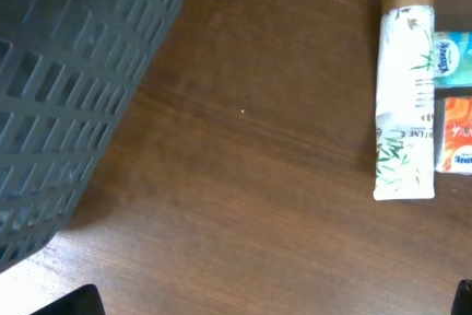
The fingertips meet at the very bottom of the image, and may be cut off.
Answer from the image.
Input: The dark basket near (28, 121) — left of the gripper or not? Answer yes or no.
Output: yes
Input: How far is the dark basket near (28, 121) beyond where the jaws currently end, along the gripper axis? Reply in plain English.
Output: 5.7 in in the pointing direction.
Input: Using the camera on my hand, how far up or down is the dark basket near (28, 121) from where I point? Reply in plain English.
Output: 0.2 in up relative to the gripper axis.
